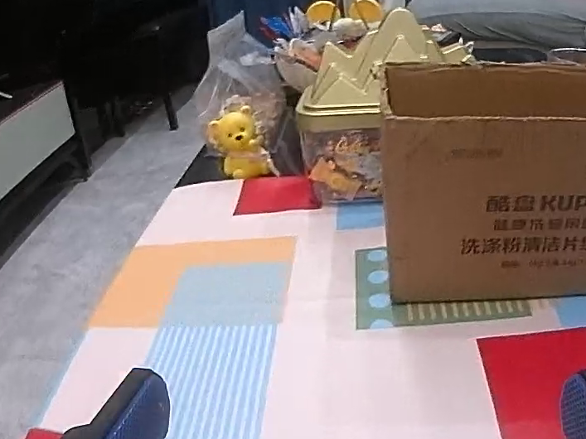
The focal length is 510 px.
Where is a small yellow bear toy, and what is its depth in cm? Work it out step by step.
Position in the image: (234, 133)
Edge pixels: (225, 111), (251, 177)
Span in the image = sqrt((251 - 225)^2 + (177 - 111)^2) = 71 px
Physical span: about 8.7 cm
Distance = focal length * physical span / span in the image = 510 * 8.7 / 71 = 62.5 cm
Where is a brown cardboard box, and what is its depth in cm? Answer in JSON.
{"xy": [525, 179], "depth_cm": 32.4}
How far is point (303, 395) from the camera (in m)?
0.319
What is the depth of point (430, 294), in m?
0.383
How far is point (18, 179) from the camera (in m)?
1.292
